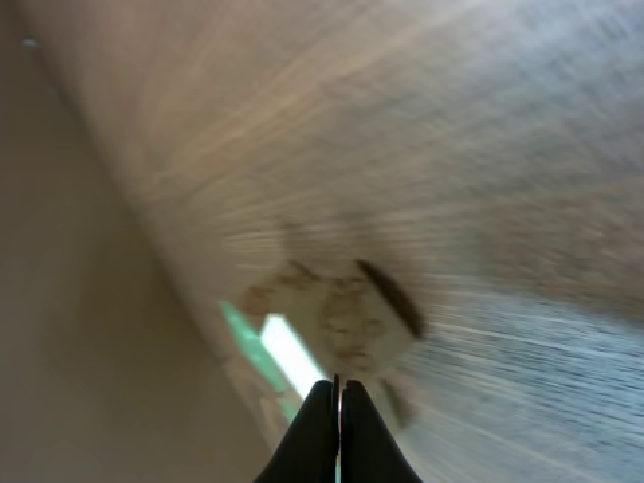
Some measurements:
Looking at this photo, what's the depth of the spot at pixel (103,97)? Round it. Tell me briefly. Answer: Estimated at 0.30 m.
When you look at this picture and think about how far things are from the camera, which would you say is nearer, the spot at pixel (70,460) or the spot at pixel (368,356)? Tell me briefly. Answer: The spot at pixel (368,356) is in front.
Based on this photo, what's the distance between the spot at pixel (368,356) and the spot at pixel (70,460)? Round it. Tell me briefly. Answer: Somewhere around 0.50 m.
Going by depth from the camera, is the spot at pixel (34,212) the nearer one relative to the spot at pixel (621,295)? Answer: No
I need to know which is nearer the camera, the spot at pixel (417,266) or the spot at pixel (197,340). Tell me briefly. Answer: The closer one is the spot at pixel (417,266).
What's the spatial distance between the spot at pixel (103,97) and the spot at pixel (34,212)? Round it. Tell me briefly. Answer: About 0.23 m apart.
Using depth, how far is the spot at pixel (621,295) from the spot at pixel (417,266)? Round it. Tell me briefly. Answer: That's roughly 0.05 m.
